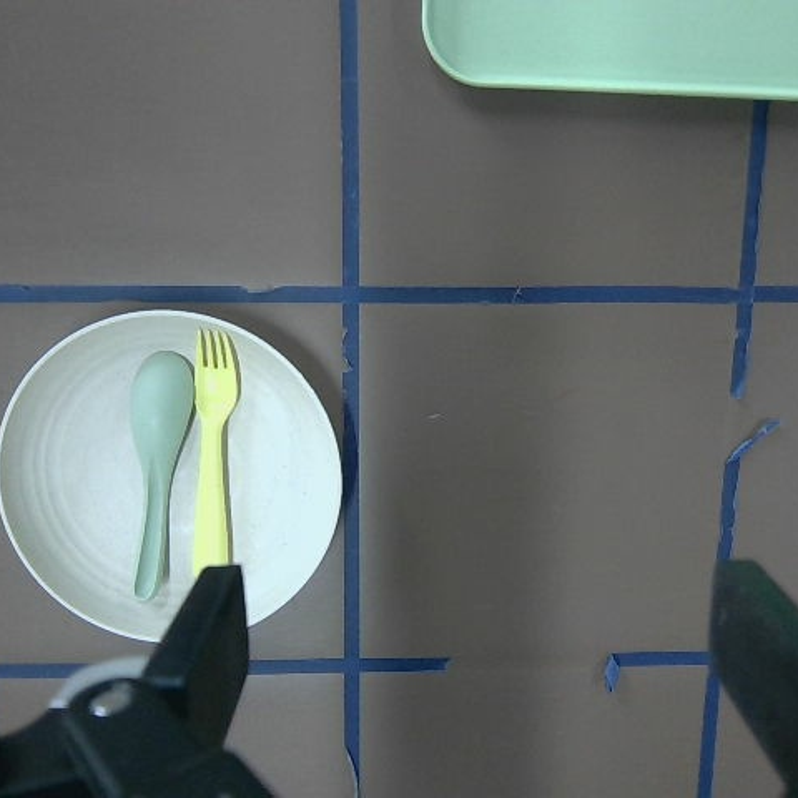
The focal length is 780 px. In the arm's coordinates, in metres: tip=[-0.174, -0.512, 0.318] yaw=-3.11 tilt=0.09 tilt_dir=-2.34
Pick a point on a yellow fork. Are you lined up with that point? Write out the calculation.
Yellow fork: at (211, 451)
Where the gripper would land: (418, 387)
Error right in the image: about -0.122 m
Error up in the image: about -0.034 m
Image right, in the arm's axes = (cos(yaw), sin(yaw)) = (cos(-3.11), sin(-3.11)) = (-1.000, -0.032)
Image up, in the arm's axes = (-sin(yaw), cos(yaw)) = (0.032, -1.000)
Move = error right * image right + error up * image up = -0.122 * (-1.000, -0.032) + (-0.034) * (0.032, -1.000) = (0.121, 0.038) m
Target = tip + move = (-0.174, -0.512) + (0.121, 0.038) = (-0.053, -0.474) m
Length of the move = sqrt(0.121^2 + 0.038^2) = 0.127 m
Lined up (within 0.02 m)? 0.127 >= 0.02, so no
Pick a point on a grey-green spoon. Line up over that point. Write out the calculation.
Grey-green spoon: at (155, 467)
Where the gripper would land: (418, 387)
Error right in the image: about -0.156 m
Error up in the image: about -0.043 m
Image right, in the arm's axes = (cos(yaw), sin(yaw)) = (cos(-3.11), sin(-3.11)) = (-1.000, -0.032)
Image up, in the arm's axes = (-sin(yaw), cos(yaw)) = (0.032, -1.000)
Move = error right * image right + error up * image up = -0.156 * (-1.000, -0.032) + (-0.043) * (0.032, -1.000) = (0.155, 0.048) m
Target = tip + move = (-0.174, -0.512) + (0.155, 0.048) = (-0.019, -0.464) m
Length of the move = sqrt(0.155^2 + 0.048^2) = 0.162 m
Lined up to begin with (within 0.02 m)? 0.162 >= 0.02, so no
